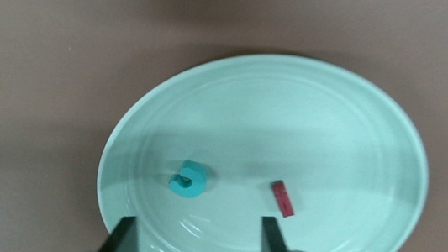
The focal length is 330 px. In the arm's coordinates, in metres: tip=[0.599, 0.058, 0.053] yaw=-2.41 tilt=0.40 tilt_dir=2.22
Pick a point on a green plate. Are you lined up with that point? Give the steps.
Green plate: pixel (352, 113)
Where the gripper would land: (205, 168)
Gap right in the picture ≈ 0.086 m
Gap up in the picture ≈ 0.041 m
Picture right, in the arm's axes = (cos(yaw), sin(yaw)) = (cos(-2.41), sin(-2.41)) = (-0.744, -0.668)
Picture up, in the arm's axes = (-sin(yaw), cos(yaw)) = (0.668, -0.744)
Move = gap right × picture right + gap up × picture up = 0.086 × (-0.744, -0.668) + 0.041 × (0.668, -0.744) = (-0.037, -0.088) m
Goal = tip + move = (0.599, 0.058) + (-0.037, -0.088) = (0.562, -0.030) m
Distance to move = √((-0.037)² + (-0.088)²) = 0.095 m
Lined up (within 0.02 m)? 0.095 ≥ 0.02, so no
